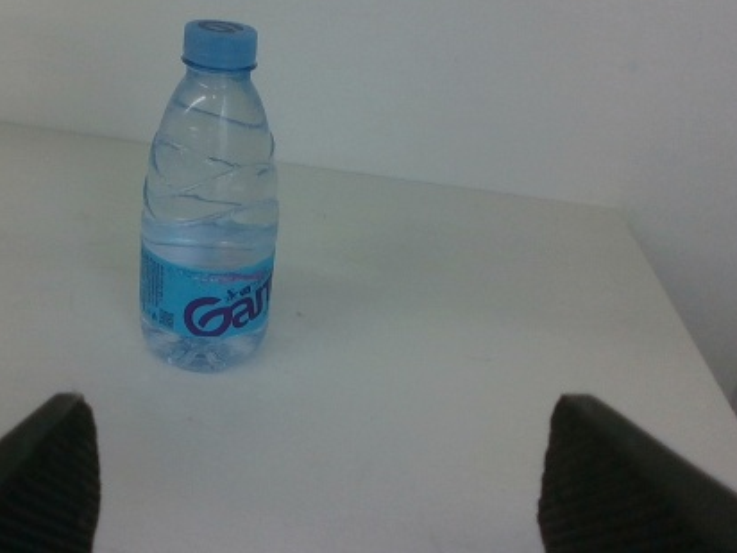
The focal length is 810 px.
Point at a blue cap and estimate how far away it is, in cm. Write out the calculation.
Location: (219, 40)
Edge pixels: (185, 42), (255, 48)
Size in the image = sqrt((255 - 185)^2 + (48 - 42)^2) = 70 px
True size: about 3.0 cm
Depth = focal length * true size / size in the image = 810 * 3.0 / 70 = 34.7 cm
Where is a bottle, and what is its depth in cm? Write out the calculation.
Location: (210, 179)
Edge pixels: (199, 371), (223, 21)
Size in the image = sqrt((223 - 199)^2 + (371 - 21)^2) = 351 px
True size: about 17.0 cm
Depth = focal length * true size / size in the image = 810 * 17.0 / 351 = 39.2 cm
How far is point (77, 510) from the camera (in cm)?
10.7
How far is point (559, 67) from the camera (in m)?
0.614
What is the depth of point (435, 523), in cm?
34.4
